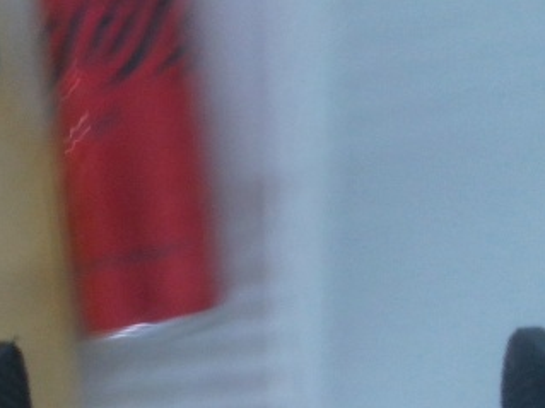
In the comparison between point (x=137, y=357) and point (x=16, y=142), the closer to the camera is point (x=16, y=142).
From the look of it, the slim red can @ (x=125, y=128) is 0.26 metres from the camera.
The straight-line distance between point (x=414, y=313) and the slim red can @ (x=125, y=128) is 0.15 metres.
